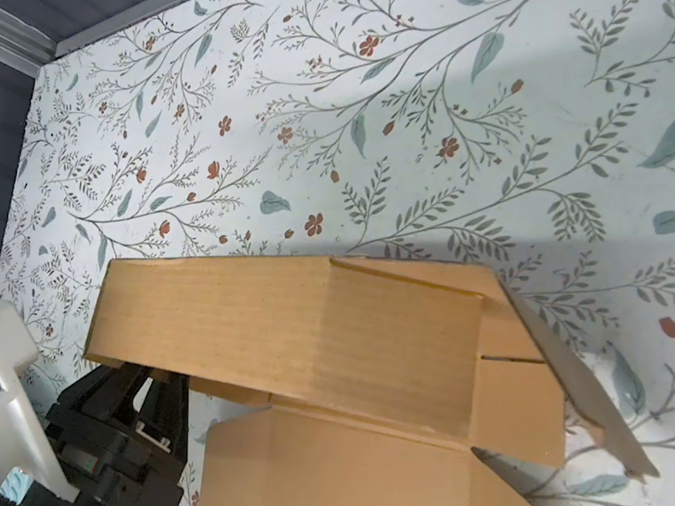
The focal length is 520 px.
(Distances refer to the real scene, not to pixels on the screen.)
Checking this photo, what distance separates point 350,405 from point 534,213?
7.42 inches

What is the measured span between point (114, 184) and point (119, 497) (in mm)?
389

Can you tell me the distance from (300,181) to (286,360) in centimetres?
23.9

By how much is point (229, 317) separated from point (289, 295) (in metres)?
0.030

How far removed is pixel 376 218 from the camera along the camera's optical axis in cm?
36.4

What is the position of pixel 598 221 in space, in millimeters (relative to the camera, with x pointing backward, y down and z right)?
(-295, -16, 135)

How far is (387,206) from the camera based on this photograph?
1.184 ft

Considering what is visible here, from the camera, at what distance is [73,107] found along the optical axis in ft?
2.016

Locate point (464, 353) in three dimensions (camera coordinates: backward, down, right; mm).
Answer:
(-172, 30, 39)

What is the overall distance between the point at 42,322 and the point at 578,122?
0.554 metres

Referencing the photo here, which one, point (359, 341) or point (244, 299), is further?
point (244, 299)

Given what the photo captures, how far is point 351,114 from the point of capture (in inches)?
15.40

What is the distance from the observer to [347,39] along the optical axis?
40.6 centimetres

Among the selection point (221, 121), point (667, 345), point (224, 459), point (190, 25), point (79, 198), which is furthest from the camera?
point (79, 198)

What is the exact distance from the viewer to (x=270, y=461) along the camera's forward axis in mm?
349

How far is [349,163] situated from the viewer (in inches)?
15.11

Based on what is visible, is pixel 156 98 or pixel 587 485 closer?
pixel 587 485

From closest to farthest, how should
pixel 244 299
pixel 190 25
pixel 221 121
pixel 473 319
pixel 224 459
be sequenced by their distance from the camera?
pixel 473 319 → pixel 244 299 → pixel 224 459 → pixel 221 121 → pixel 190 25

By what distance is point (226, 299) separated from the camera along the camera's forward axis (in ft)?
0.683

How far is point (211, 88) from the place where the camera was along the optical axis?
0.481 meters

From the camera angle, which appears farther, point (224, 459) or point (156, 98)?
point (156, 98)

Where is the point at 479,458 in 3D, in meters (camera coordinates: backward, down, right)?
(-0.299, 0.105, 0.075)

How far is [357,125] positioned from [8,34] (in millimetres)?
574
